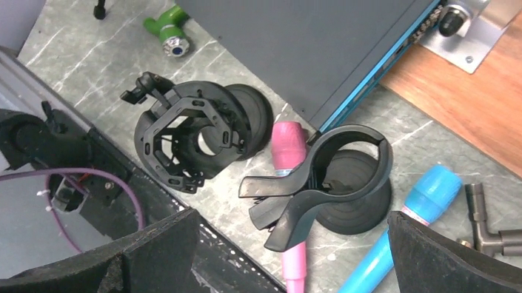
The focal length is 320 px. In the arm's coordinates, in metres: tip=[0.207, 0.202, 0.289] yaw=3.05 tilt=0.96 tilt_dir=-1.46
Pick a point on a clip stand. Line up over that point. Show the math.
Clip stand: at (321, 181)
Going straight down, the gripper lands at: (315, 212)
Gap right in the image ≈ -0.003 m
Gap up in the image ≈ 0.020 m
Image right, in the arm's axes = (cos(yaw), sin(yaw)) = (cos(3.05), sin(3.05)) = (-0.996, 0.091)
Image up, in the arm's axes = (-sin(yaw), cos(yaw)) = (-0.091, -0.996)
Move = gap right · image right + gap up · image up = -0.003 · (-0.996, 0.091) + 0.020 · (-0.091, -0.996) = (0.001, -0.020) m
Goal = tip + move = (0.207, 0.202) + (0.001, -0.020) = (0.208, 0.182) m
Distance to move = √(0.001² + (-0.020)²) = 0.02002 m
Already lined up (within 0.02 m)? 0.02002 ≥ 0.02, so no
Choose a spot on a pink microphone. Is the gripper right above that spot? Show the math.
Pink microphone: at (289, 148)
Going straight down, the gripper lands at: (315, 212)
Gap right in the image ≈ -0.084 m
Gap up in the image ≈ 0.070 m
Image right, in the arm's axes = (cos(yaw), sin(yaw)) = (cos(3.05), sin(3.05)) = (-0.996, 0.091)
Image up, in the arm's axes = (-sin(yaw), cos(yaw)) = (-0.091, -0.996)
Move = gap right · image right + gap up · image up = -0.084 · (-0.996, 0.091) + 0.070 · (-0.091, -0.996) = (0.077, -0.077) m
Goal = tip + move = (0.207, 0.202) + (0.077, -0.077) = (0.284, 0.125) m
Distance to move = √(0.077² + (-0.077)²) = 0.109 m
Lined up (within 0.02 m)? 0.109 ≥ 0.02, so no
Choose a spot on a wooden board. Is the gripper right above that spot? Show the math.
Wooden board: at (517, 112)
Going straight down, the gripper lands at: (315, 212)
Gap right in the image ≈ 0.180 m
Gap up in the image ≈ 0.106 m
Image right, in the arm's axes = (cos(yaw), sin(yaw)) = (cos(3.05), sin(3.05)) = (-0.996, 0.091)
Image up, in the arm's axes = (-sin(yaw), cos(yaw)) = (-0.091, -0.996)
Move = gap right · image right + gap up · image up = 0.180 · (-0.996, 0.091) + 0.106 · (-0.091, -0.996) = (-0.189, -0.089) m
Goal = tip + move = (0.207, 0.202) + (-0.189, -0.089) = (0.018, 0.113) m
Distance to move = √((-0.189)² + (-0.089)²) = 0.209 m
Lined up (within 0.02 m)? 0.209 ≥ 0.02, so no
